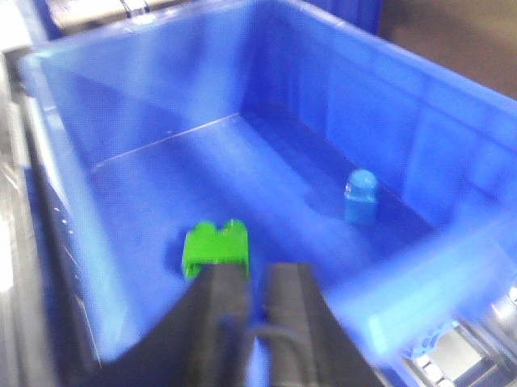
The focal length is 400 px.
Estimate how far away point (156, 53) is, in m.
0.495
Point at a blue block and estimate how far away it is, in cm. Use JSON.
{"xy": [360, 196], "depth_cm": 41.5}
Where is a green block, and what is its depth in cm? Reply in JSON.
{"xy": [216, 247], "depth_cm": 39.7}
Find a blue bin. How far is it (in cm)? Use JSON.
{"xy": [452, 105], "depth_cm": 34.6}
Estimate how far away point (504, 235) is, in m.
0.249
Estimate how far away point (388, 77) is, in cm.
39.7
